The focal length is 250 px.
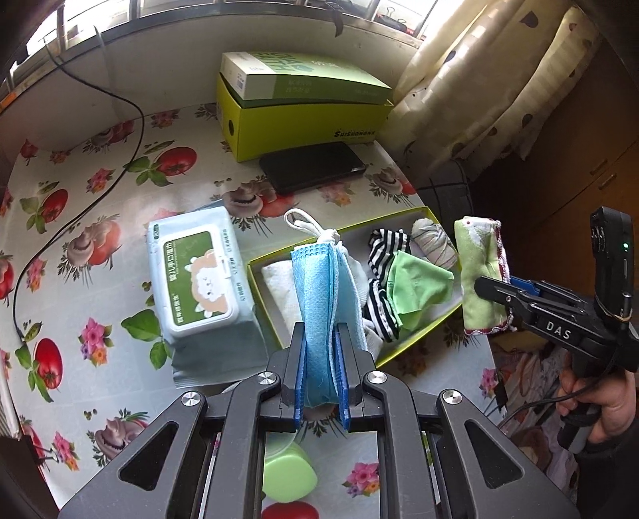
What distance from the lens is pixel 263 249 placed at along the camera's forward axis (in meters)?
0.288

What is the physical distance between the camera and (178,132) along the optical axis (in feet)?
1.083

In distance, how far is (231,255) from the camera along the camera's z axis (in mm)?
212

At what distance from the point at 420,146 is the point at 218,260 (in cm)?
48.7

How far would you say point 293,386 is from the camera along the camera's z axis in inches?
2.98

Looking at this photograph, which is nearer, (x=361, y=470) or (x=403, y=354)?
(x=361, y=470)

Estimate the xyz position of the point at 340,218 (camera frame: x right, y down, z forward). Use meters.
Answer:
(0.031, -0.069, 0.337)

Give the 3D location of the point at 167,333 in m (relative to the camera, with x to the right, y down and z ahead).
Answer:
(-0.124, 0.054, 0.169)

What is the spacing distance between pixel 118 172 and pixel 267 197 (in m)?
0.258

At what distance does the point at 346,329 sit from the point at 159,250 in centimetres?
18.3

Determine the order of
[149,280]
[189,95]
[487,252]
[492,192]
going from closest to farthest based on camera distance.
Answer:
[487,252], [149,280], [189,95], [492,192]

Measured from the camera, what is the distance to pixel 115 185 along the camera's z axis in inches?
10.34

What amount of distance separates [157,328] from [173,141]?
11.90 inches

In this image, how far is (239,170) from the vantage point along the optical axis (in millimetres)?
328

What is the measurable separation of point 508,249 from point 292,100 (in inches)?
37.63

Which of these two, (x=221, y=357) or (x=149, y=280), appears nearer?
(x=221, y=357)

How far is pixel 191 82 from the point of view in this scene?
11.93 inches

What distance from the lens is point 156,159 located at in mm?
298

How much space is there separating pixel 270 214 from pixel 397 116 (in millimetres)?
327

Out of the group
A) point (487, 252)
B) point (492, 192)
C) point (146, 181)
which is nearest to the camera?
point (487, 252)

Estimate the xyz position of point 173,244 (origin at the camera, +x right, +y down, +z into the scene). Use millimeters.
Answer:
(-132, -21, 196)

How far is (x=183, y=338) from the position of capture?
17.1 centimetres

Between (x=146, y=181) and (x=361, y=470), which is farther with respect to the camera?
(x=146, y=181)
